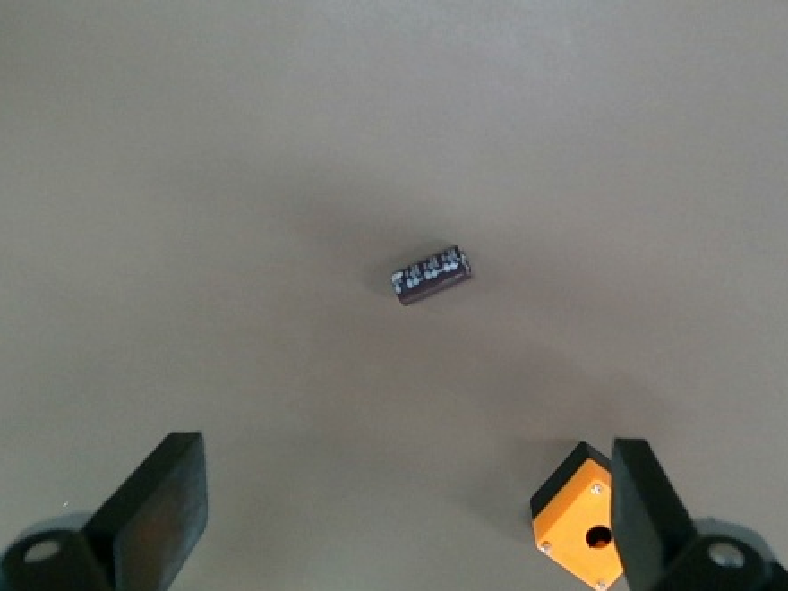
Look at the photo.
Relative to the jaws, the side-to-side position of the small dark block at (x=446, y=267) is 0.3 cm right.
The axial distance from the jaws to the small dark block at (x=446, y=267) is 39.8 cm.
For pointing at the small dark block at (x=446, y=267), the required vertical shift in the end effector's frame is down.
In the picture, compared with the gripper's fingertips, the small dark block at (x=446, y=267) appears higher.
